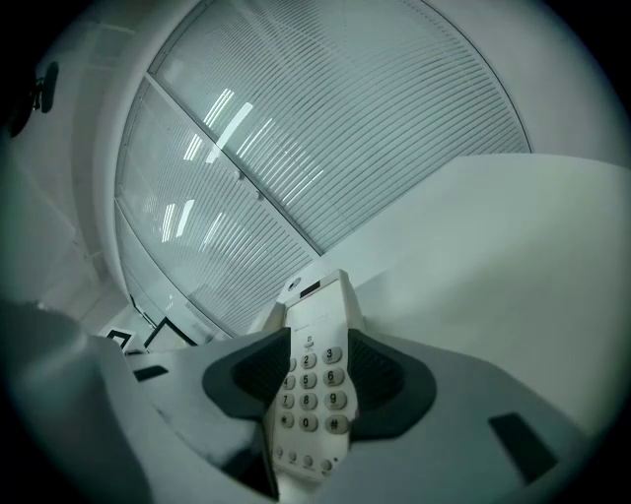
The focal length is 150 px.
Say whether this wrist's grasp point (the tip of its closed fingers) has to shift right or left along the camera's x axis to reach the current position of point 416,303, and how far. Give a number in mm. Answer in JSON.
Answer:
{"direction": "right", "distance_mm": 121}

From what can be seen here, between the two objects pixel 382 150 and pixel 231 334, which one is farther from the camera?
pixel 231 334

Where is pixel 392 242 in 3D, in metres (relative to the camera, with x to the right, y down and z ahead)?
(0.157, -0.020, 0.283)

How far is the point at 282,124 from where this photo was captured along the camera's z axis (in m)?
0.393

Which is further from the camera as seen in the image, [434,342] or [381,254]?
[381,254]

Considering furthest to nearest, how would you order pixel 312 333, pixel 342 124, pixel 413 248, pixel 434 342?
1. pixel 342 124
2. pixel 413 248
3. pixel 312 333
4. pixel 434 342

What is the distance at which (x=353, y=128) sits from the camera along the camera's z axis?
0.369 meters

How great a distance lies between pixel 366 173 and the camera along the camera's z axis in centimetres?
42.6

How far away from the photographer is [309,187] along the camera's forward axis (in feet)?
1.571

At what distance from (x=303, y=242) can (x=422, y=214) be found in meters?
0.392

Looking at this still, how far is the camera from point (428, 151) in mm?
349

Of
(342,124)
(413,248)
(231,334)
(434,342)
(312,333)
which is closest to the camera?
(434,342)

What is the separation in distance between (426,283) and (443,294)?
30 mm

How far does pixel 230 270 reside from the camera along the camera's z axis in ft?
2.302

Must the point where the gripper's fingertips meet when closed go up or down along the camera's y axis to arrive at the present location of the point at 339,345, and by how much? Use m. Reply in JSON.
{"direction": "down", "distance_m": 0.033}

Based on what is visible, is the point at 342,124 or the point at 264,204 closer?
the point at 342,124

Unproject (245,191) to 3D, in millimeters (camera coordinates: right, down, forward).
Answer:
(-269, -231, 510)

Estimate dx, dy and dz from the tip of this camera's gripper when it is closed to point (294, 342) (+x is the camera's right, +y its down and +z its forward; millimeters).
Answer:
(-18, 51, 49)

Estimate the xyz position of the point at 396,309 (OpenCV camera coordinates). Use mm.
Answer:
(97, 69, 160)

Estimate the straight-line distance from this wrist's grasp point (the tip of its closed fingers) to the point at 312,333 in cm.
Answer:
5.2

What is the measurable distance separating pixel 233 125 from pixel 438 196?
685 mm

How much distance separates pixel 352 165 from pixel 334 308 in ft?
1.444

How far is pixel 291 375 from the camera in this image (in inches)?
4.91

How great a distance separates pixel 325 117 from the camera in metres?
0.366

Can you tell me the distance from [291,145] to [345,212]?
0.289m

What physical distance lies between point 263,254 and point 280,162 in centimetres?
37.1

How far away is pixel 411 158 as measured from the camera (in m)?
0.373
